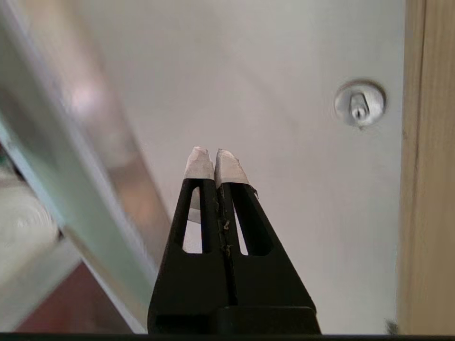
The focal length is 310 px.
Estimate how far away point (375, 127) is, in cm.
36.5
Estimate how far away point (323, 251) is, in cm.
49.4
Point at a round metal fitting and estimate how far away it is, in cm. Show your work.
Location: (359, 103)
Opposite edges: (344, 84), (377, 120)
Span in pixels = √((377 − 344)² + (120 − 84)²) = 49 px
Physical span ≈ 5.7 cm
Distance = focal length × physical span ÷ span in pixels = 310 × 5.7 ÷ 49 = 36.1 cm
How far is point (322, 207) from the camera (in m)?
0.457
